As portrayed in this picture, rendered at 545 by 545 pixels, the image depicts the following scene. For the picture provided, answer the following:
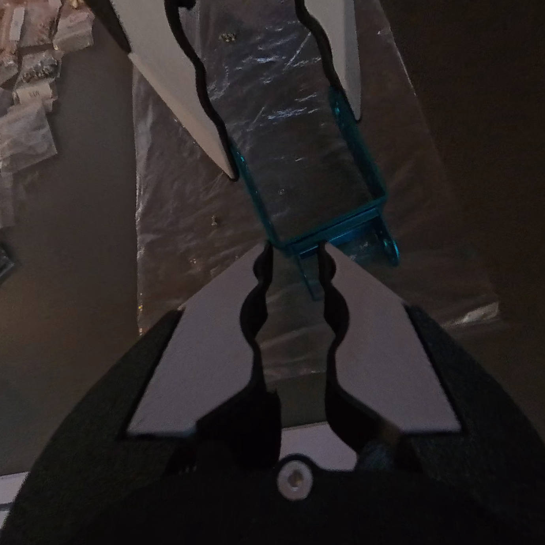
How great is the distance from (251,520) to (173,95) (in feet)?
0.495

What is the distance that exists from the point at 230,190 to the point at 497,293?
5.87 inches

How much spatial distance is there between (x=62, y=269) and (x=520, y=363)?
9.92 inches

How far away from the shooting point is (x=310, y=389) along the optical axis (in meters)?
0.148

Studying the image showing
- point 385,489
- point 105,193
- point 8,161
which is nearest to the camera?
point 385,489

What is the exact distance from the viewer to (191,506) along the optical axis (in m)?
0.050

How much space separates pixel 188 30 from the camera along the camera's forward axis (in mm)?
238

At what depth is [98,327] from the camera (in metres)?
0.191

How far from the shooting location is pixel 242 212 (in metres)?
0.184

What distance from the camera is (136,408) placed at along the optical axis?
69 mm

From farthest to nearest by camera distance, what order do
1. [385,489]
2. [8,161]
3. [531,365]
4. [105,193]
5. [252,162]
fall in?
1. [8,161]
2. [105,193]
3. [252,162]
4. [531,365]
5. [385,489]

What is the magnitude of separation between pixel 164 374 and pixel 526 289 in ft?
0.490

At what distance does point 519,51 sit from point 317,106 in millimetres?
112

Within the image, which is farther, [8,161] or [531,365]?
[8,161]

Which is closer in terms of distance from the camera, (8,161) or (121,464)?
(121,464)

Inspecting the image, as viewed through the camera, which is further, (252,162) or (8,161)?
(8,161)

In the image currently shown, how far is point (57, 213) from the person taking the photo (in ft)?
0.738

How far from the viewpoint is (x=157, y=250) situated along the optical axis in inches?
7.63

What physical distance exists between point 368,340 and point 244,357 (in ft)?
0.106

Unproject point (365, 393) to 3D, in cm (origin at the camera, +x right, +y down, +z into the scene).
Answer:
(2.1, 2.6, 6.8)

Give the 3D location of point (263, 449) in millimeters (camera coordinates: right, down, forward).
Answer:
(-3, 80, 145)

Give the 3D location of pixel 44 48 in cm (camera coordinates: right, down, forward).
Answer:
(-18.5, -18.4, 28.1)

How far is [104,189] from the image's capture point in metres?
0.219
